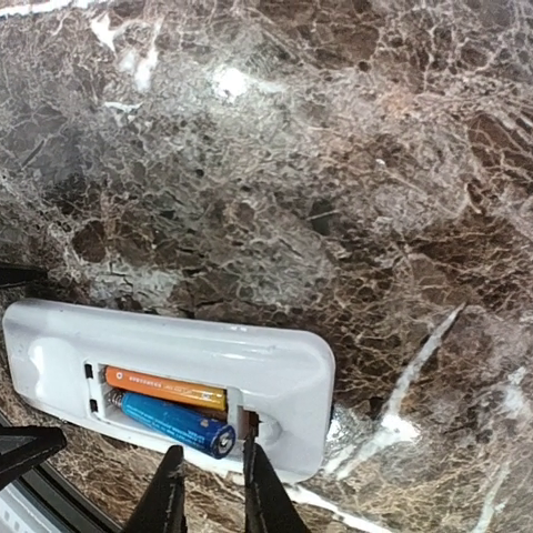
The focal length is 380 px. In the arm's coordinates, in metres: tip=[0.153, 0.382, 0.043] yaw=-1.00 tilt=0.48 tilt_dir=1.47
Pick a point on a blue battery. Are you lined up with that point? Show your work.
Blue battery: at (187, 426)
Where the gripper would land: (223, 446)
Error right in the image: about -0.012 m
Error up in the image: about 0.003 m
Image right, in the arm's axes = (cos(yaw), sin(yaw)) = (cos(-1.00), sin(-1.00)) = (0.540, -0.841)
Image up, in the arm's axes = (-sin(yaw), cos(yaw)) = (0.841, 0.540)
Move = error right * image right + error up * image up = -0.012 * (0.540, -0.841) + 0.003 * (0.841, 0.540) = (-0.004, 0.012) m
Goal = tip + move = (0.153, 0.382) + (-0.004, 0.012) = (0.149, 0.394) m
Length of the move = sqrt((-0.004)^2 + 0.012^2) = 0.013 m
Lined up (within 0.02 m)? 0.013 < 0.02, so yes
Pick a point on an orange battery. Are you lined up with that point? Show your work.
Orange battery: at (160, 388)
Where the gripper would land: (223, 446)
Error right in the image: about -0.022 m
Error up in the image: about 0.012 m
Image right, in the arm's axes = (cos(yaw), sin(yaw)) = (cos(-1.00), sin(-1.00)) = (0.540, -0.841)
Image up, in the arm's axes = (-sin(yaw), cos(yaw)) = (0.841, 0.540)
Move = error right * image right + error up * image up = -0.022 * (0.540, -0.841) + 0.012 * (0.841, 0.540) = (-0.002, 0.025) m
Goal = tip + move = (0.153, 0.382) + (-0.002, 0.025) = (0.151, 0.407) m
Length of the move = sqrt((-0.002)^2 + 0.025^2) = 0.025 m
Lined up (within 0.02 m)? 0.025 >= 0.02, so no
